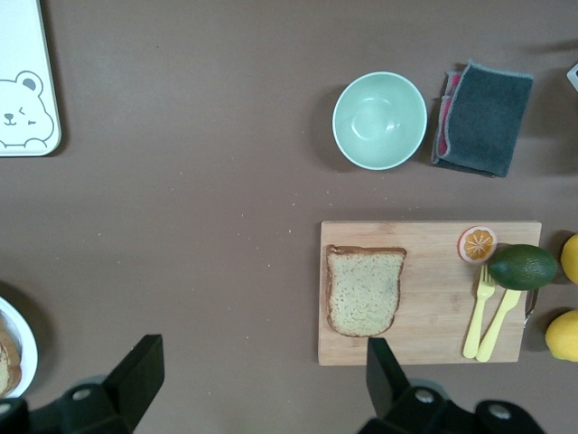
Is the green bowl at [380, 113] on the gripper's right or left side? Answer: right
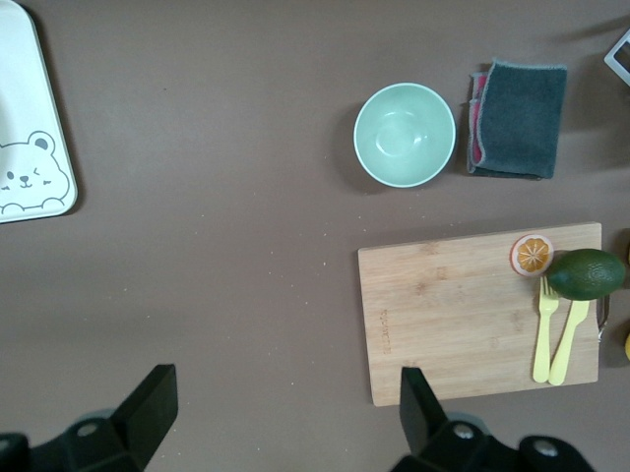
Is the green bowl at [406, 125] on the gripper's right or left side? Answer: right
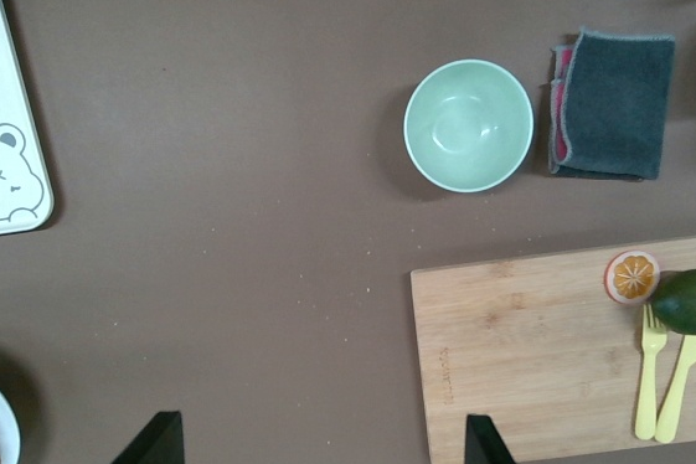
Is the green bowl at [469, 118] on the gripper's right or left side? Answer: right
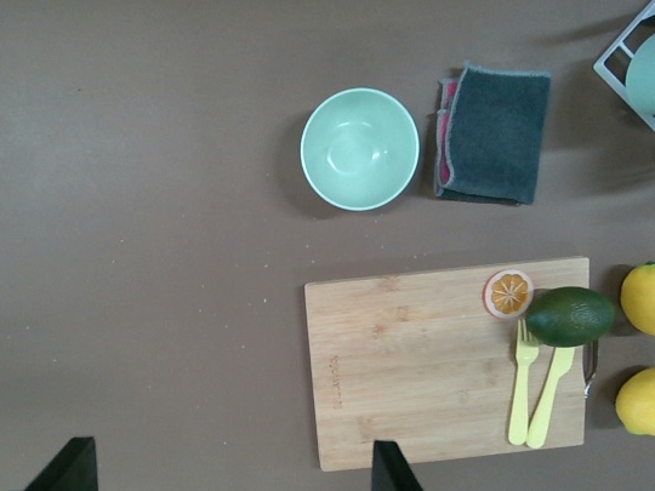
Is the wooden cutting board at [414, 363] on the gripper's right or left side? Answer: right
